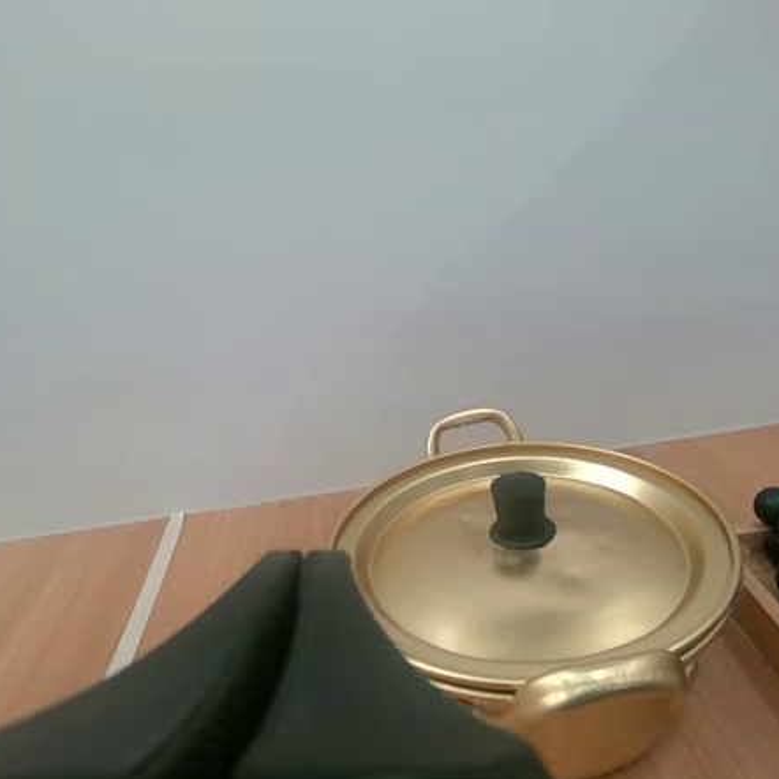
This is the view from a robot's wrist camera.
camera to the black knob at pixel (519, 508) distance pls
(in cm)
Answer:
Its depth is about 28.2 centimeters.
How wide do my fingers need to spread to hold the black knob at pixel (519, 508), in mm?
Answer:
The black knob at pixel (519, 508): about 21 millimeters.
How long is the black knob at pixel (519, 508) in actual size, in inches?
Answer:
I'd put the black knob at pixel (519, 508) at 1.3 inches.
